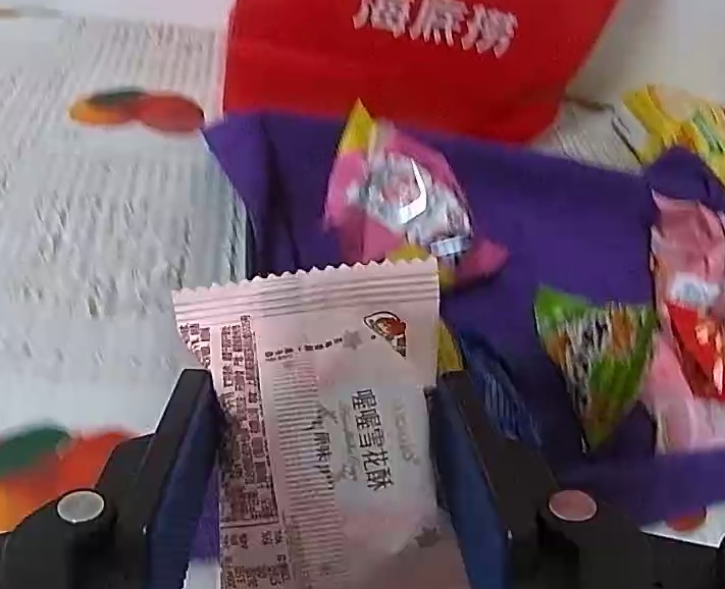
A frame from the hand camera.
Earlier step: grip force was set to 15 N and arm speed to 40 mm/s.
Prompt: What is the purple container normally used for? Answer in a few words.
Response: Holding small items

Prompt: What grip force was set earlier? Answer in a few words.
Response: 15 N

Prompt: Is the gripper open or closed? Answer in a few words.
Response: Partly open, around a packet

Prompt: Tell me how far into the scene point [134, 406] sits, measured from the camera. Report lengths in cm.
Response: roughly 22.6 centimetres

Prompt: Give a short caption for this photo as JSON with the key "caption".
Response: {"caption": "A gripper holds a pale pink packet above a purple container of wrapped sweets"}

